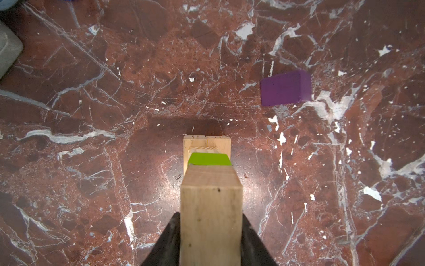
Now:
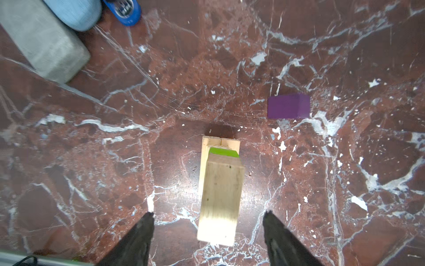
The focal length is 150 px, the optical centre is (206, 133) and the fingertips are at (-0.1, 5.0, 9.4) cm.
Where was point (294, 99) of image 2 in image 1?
[292, 79]
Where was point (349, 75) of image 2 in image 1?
[355, 43]
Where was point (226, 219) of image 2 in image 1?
out of view
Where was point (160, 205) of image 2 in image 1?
[141, 225]
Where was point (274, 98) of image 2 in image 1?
[267, 80]
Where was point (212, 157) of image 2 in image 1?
[191, 173]
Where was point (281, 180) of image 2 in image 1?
[283, 179]
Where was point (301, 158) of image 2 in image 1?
[304, 149]
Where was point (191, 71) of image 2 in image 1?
[160, 55]
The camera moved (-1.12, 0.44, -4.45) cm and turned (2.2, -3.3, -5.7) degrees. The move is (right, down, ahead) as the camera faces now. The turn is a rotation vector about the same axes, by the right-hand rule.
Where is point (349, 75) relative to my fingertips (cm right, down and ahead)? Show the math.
Match in image 1: (355, 43)
Lens distortion: small
Without the rotation = (355, 43) rotated by (-2.2, 3.3, 5.7) degrees = (378, 61)
Parallax in x = 378 - 349 = 29 px
Pixels from centre = 378 - 206 = 172 px
Depth = (focal length * move right - pixels from centre * move ahead) / parallax = (150 * (-1.12) - 172 * (-4.45)) / 29 = (-168 - (-765.4)) / 29 = 597.4 / 29 = 20.6 cm
Right of the camera ~ 19.7 cm
Down from the camera ~ -7.6 cm
Offset = (right, down, depth) - fingertips = (19.7, -7.6, 20.6) - (-0.1, 5.0, 9.4) = (19.8, -12.6, 11.2) cm
Between the fingers? no
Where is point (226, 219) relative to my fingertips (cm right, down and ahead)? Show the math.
Match in image 1: out of view, so can't triangulate
Depth by eye ~ 11.5 cm
Right of the camera ~ 1.5 cm
Down from the camera ~ 6.1 cm
Offset = (right, down, depth) - fingertips = (1.5, 6.1, 11.5) - (-0.1, 5.0, 9.4) = (1.6, 1.1, 2.1) cm
Between the fingers? no
